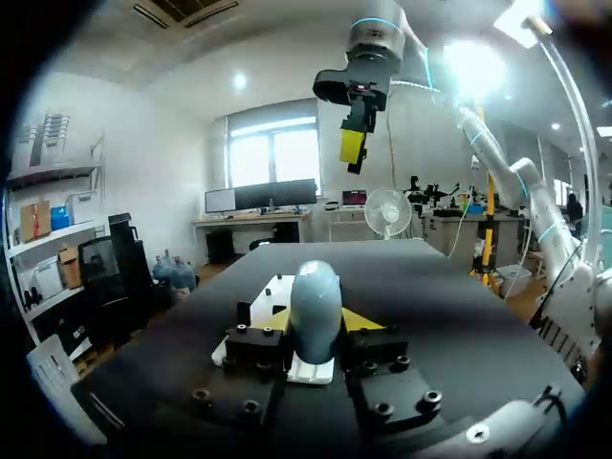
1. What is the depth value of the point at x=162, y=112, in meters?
1.728 m
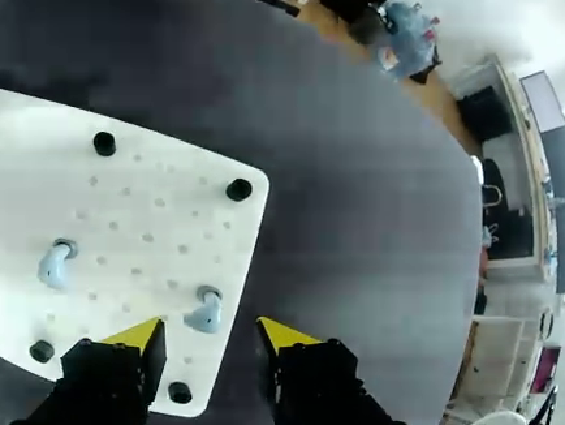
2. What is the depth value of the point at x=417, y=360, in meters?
0.238 m
